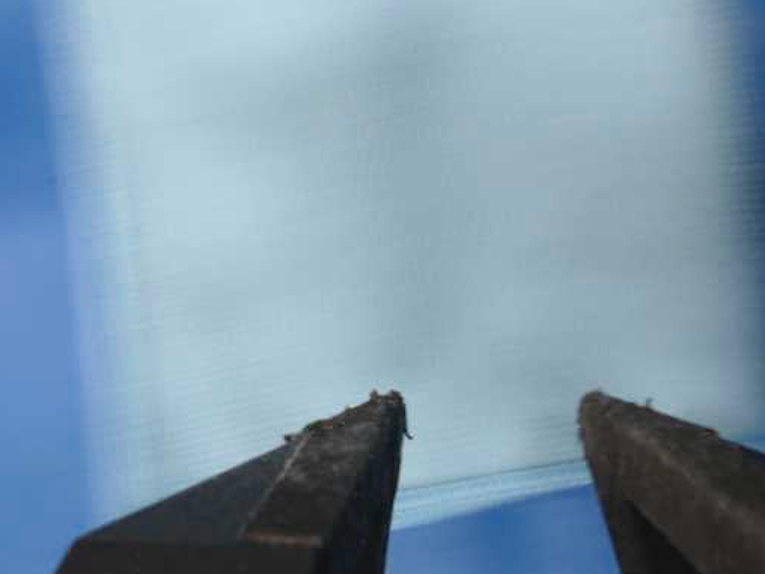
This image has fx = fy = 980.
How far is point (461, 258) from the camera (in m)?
0.195
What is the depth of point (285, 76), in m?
0.201
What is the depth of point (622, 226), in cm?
18.9
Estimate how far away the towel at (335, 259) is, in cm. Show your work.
True span ≈ 14.4 cm
Edge pixels: (77, 259), (756, 259)
Apparent span = 756 - 77 = 679 px
Distance from the camera = focal length · true span / apparent span = 980 · 14.4 / 679 = 20.8 cm
